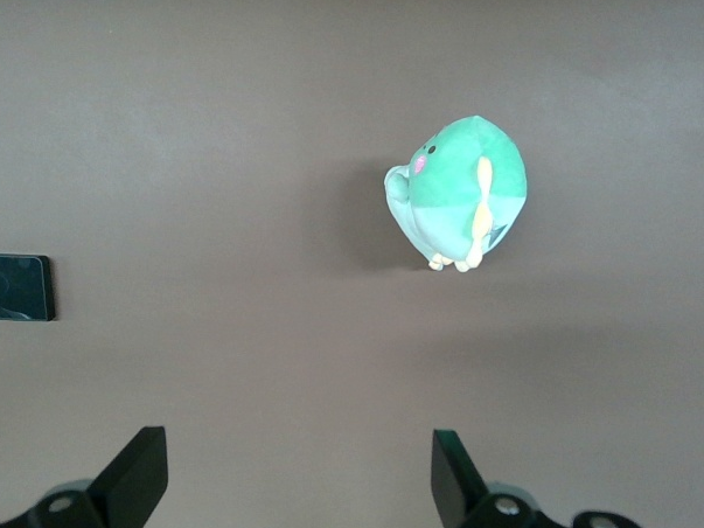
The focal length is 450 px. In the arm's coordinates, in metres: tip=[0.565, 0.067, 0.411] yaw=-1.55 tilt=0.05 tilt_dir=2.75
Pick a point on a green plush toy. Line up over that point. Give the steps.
Green plush toy: at (455, 199)
Where the gripper would land: (327, 271)
Offset right in the picture: about 0.114 m
Offset up in the picture: about 0.088 m
Picture right, in the arm's axes = (cos(yaw), sin(yaw)) = (cos(-1.55), sin(-1.55)) = (0.021, -1.000)
Picture up, in the arm's axes = (-sin(yaw), cos(yaw)) = (1.000, 0.021)
Move = offset right * picture right + offset up * picture up = 0.114 * (0.021, -1.000) + 0.088 * (1.000, 0.021) = (0.090, -0.112) m
Target = tip + move = (0.565, 0.067) + (0.090, -0.112) = (0.655, -0.045) m
Distance to move = sqrt(0.090^2 + (-0.112)^2) = 0.144 m
Lined up already (within 0.02 m)? 0.144 >= 0.02, so no
